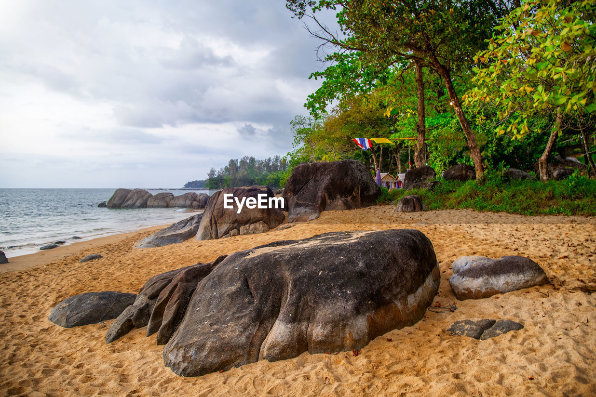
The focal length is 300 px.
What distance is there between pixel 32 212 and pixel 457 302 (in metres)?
45.2

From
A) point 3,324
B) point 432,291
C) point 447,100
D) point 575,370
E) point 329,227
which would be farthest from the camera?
point 447,100

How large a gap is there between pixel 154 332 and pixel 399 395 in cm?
368

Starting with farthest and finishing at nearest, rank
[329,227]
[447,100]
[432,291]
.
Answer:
[447,100]
[329,227]
[432,291]

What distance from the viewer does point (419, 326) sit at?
13.1ft

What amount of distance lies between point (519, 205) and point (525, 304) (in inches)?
302

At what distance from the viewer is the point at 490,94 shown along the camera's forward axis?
205 inches

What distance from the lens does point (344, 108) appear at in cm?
2644

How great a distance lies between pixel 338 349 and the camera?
11.7ft

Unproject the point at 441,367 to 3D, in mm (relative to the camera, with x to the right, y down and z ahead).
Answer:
(1524, 1789, 3119)

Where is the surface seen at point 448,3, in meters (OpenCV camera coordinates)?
(5.12, -6.64, 10.12)

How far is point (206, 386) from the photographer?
3.28 meters

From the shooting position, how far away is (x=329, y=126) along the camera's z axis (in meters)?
30.5

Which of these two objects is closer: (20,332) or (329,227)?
(20,332)

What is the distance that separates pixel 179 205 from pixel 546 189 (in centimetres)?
4525

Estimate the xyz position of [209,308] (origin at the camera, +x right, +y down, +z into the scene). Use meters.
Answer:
(-1.20, 1.51, 4.07)

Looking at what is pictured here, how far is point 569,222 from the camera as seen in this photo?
7.92m

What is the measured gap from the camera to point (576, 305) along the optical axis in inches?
152

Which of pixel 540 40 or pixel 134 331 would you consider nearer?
pixel 540 40

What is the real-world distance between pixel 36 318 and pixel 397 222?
10.0 m

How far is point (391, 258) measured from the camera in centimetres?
423

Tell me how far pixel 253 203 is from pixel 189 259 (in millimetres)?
4644
